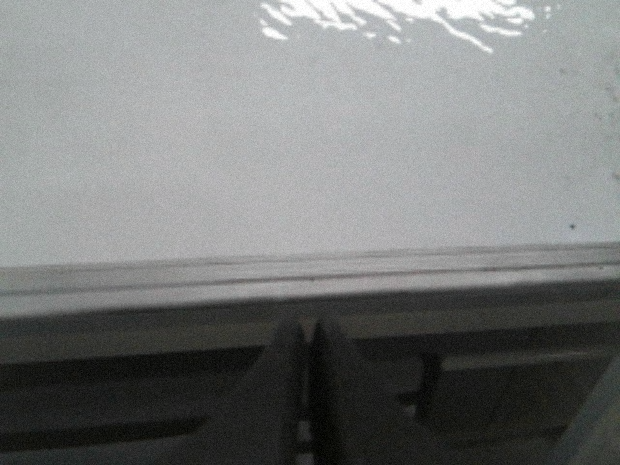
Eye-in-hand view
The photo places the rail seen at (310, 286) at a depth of 20.0 centimetres.
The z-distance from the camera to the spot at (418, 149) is 22.3 centimetres.
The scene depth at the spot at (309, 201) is 21.3 centimetres.
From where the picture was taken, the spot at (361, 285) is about 20.4 centimetres away.
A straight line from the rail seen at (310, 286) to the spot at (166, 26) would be 13.2 centimetres long.
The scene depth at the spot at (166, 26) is 21.5 centimetres.
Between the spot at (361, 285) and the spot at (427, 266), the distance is 3.2 centimetres.
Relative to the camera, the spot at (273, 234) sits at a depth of 20.8 centimetres.
